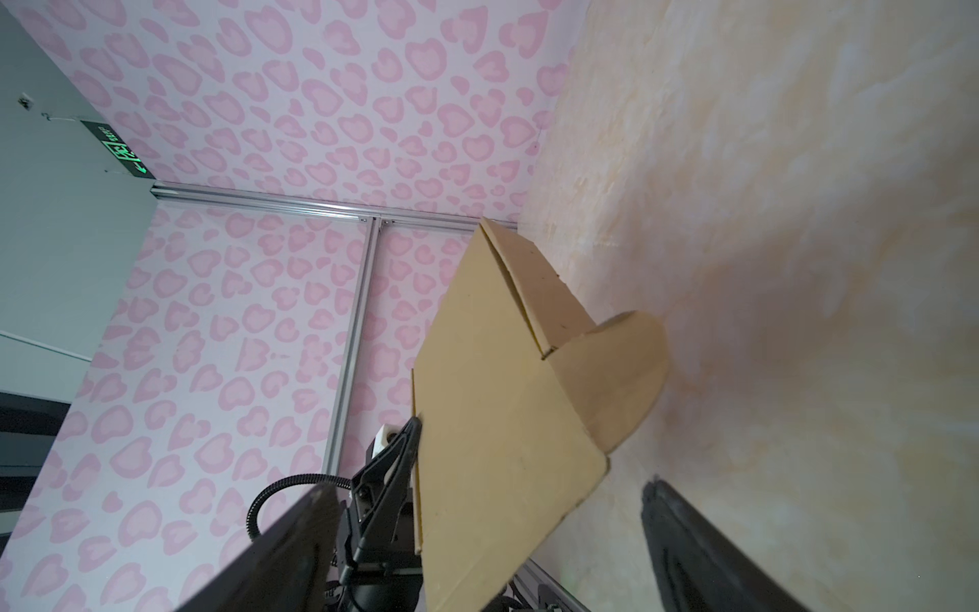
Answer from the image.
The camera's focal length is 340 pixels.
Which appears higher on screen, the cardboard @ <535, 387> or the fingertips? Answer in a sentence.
The cardboard @ <535, 387> is higher in the shot.
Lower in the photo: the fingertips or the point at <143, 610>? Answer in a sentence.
The point at <143, 610> is lower in the photo.
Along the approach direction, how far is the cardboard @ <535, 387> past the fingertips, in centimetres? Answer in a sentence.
Along the gripper's pointing direction, the cardboard @ <535, 387> lies ahead of the fingertips by 5 centimetres.
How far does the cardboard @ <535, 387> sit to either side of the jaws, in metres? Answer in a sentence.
Lining my fingers up with the cardboard @ <535, 387> takes a sideways move of 0.02 metres to the right.
